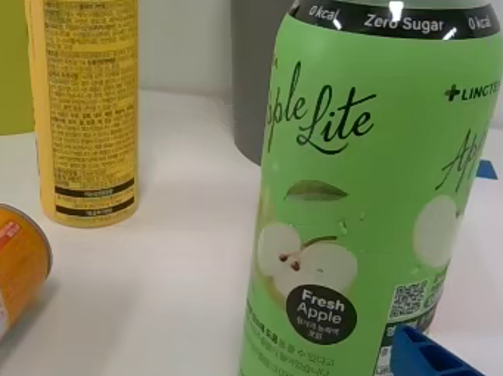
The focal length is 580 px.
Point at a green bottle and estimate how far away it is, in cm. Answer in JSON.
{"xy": [366, 195], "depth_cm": 15.3}
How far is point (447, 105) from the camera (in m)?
0.142
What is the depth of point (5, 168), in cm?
43.6
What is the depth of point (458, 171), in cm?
15.3
